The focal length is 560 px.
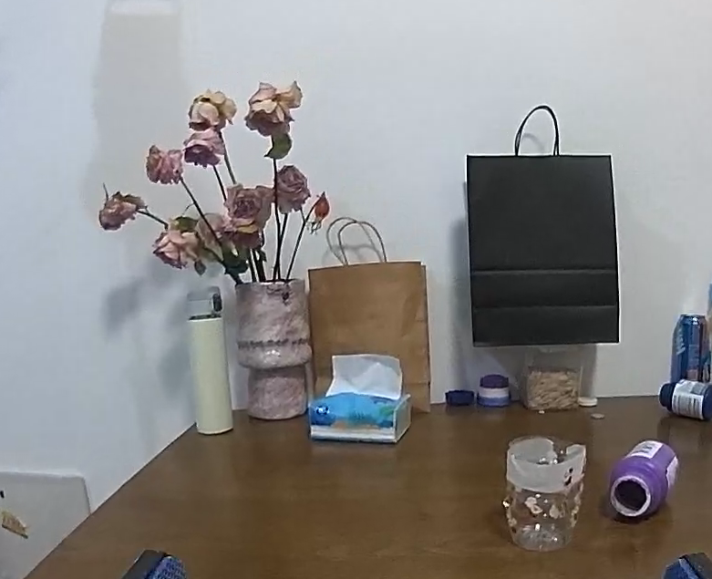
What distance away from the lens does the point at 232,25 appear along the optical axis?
103.6 centimetres

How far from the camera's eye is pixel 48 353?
109.0 cm

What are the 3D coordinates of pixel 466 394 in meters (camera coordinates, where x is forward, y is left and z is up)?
(1.003, -0.202, -0.190)

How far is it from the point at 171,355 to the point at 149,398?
0.342ft

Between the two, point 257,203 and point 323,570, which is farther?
point 257,203

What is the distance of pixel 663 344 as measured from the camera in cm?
99.3

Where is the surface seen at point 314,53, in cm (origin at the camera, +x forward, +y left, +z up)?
(102.5, 8.9, 46.1)

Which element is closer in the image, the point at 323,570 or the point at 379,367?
the point at 323,570

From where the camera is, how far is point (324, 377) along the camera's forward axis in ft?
3.26

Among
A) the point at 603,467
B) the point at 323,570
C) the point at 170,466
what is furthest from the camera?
the point at 170,466

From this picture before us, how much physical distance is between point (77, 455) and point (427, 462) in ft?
2.72

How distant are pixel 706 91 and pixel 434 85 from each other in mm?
570

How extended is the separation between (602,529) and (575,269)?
50.6 centimetres

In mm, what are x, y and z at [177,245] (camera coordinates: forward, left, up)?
(840, 275, 74)

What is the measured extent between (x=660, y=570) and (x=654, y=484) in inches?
3.99

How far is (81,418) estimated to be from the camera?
3.577ft

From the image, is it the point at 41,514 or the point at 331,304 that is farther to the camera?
the point at 41,514

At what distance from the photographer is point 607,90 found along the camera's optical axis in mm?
979

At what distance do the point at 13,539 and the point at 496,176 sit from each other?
135.8cm

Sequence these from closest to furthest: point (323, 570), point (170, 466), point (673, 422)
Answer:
1. point (323, 570)
2. point (170, 466)
3. point (673, 422)

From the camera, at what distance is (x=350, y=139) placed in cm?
102.5

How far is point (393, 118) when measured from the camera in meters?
1.02

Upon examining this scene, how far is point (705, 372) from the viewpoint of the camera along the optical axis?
942 mm
